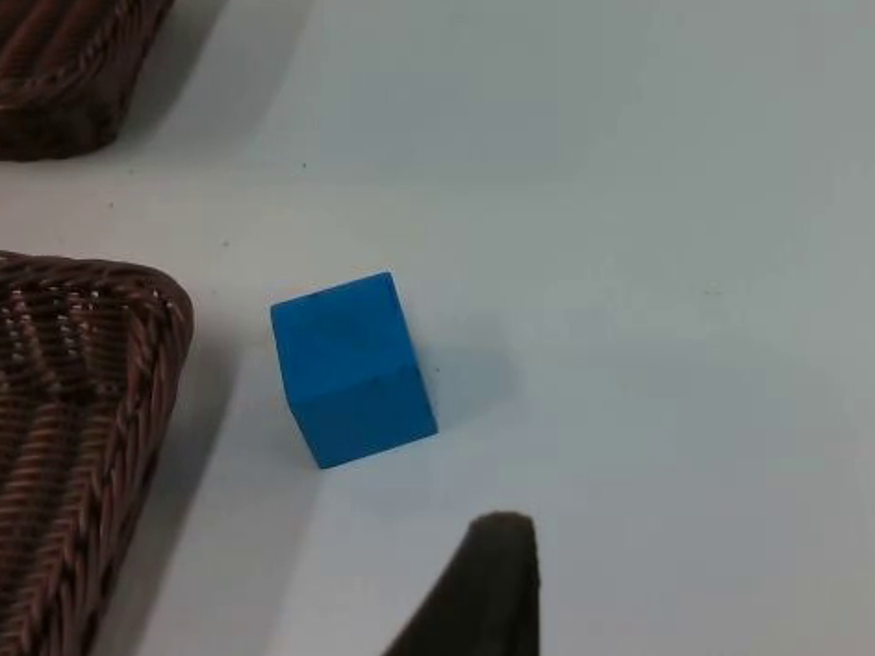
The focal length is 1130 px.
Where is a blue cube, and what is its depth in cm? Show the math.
Position in the image: (355, 390)
Opposite edges: (325, 291), (373, 453)
Size in the image = √((373 − 325)² + (453 − 291)²) = 169 px
Physical size ≈ 6.6 cm
Distance = focal length × physical size / size in the image = 1130 × 6.6 / 169 = 44.1 cm
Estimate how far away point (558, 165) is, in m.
0.547
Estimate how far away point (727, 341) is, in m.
0.472
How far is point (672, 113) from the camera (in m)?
0.566
